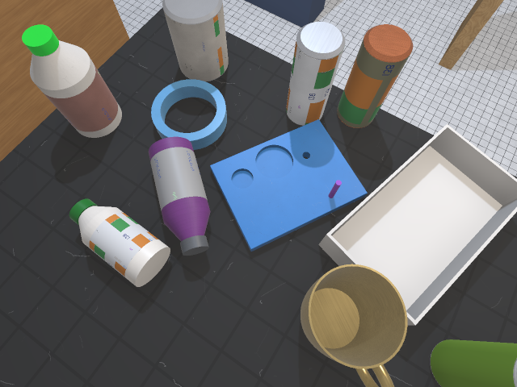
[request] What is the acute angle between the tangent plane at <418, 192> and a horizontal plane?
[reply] 0°
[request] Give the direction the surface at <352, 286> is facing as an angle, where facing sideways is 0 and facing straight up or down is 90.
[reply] 6°
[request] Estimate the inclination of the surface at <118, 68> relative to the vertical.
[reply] 90°
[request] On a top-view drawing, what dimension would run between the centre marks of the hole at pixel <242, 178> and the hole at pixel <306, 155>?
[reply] 0.09 m
